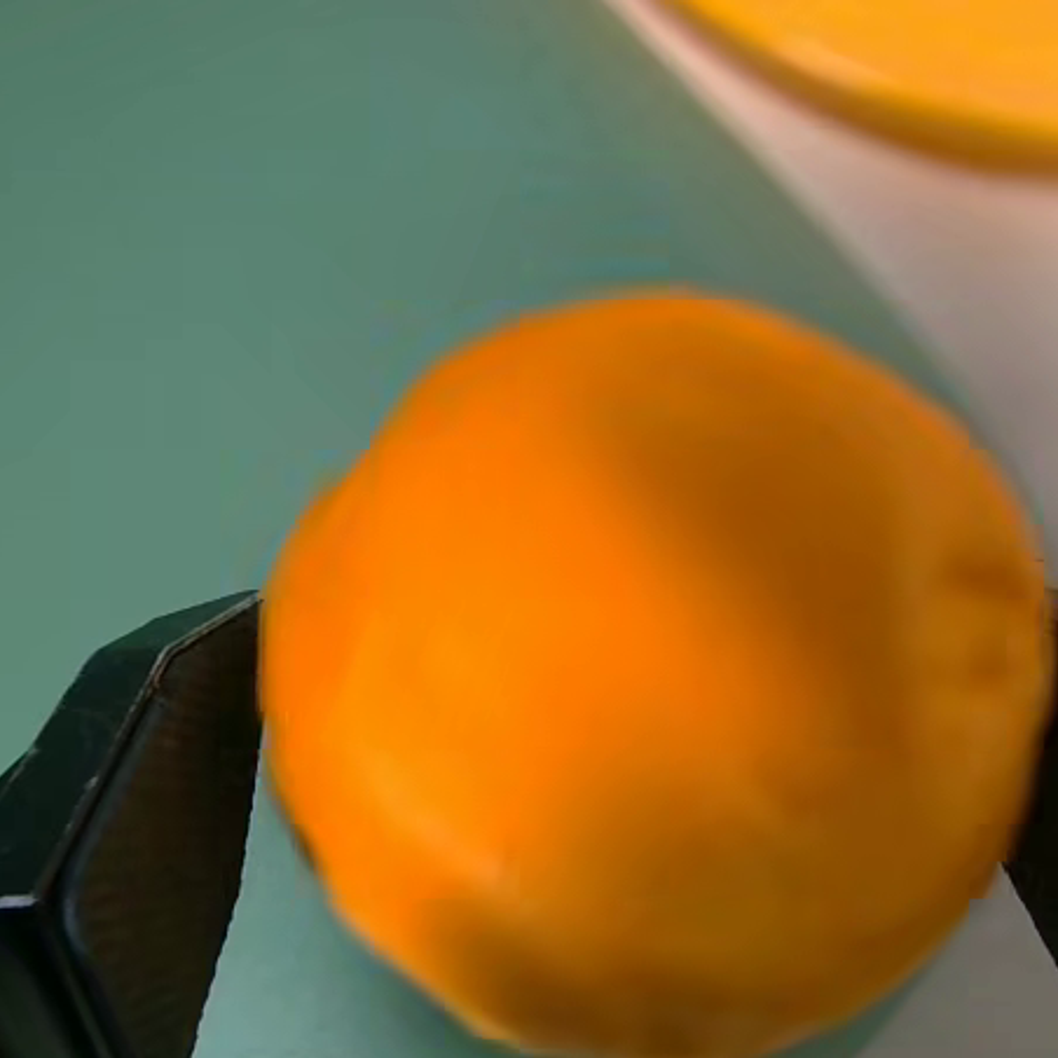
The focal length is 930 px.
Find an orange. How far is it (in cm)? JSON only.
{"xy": [658, 679], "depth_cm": 6.1}
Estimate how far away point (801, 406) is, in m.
0.070
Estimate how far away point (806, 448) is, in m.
0.067
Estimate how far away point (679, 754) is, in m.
0.060
